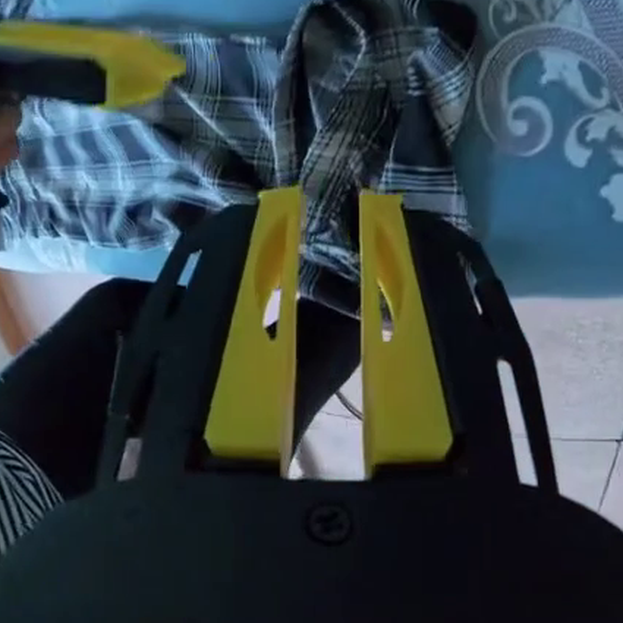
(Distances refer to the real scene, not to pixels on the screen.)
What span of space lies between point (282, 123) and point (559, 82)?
14.0 centimetres

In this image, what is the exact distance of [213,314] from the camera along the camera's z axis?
82mm

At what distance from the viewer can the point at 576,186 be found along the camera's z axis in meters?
0.161

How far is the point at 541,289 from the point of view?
199 millimetres

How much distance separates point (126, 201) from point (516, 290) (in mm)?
311

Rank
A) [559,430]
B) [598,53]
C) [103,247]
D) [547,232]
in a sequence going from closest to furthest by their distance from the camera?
1. [598,53]
2. [547,232]
3. [103,247]
4. [559,430]

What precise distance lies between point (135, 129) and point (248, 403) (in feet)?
0.937

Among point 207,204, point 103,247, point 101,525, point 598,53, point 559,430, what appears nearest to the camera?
point 101,525

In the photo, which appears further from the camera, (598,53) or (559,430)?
(559,430)

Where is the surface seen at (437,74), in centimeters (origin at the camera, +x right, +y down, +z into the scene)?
(5.6, -10.2, 15.4)

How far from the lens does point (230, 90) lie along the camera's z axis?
21.9 centimetres

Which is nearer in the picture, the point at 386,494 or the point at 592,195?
the point at 386,494

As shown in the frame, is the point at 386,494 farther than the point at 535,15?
No

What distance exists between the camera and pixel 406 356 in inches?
3.03

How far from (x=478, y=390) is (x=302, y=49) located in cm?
18.6

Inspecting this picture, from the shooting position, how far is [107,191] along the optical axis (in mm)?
339

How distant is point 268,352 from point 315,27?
175 mm

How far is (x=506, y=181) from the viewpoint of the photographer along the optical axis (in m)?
0.177

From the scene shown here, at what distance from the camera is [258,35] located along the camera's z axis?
0.196 m

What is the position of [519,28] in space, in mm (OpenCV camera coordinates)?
(93, -119, 137)

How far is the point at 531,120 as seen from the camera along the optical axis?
156 mm

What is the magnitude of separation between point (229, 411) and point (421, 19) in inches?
6.81

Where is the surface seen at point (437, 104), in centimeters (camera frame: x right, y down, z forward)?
(5.8, -9.1, 16.3)
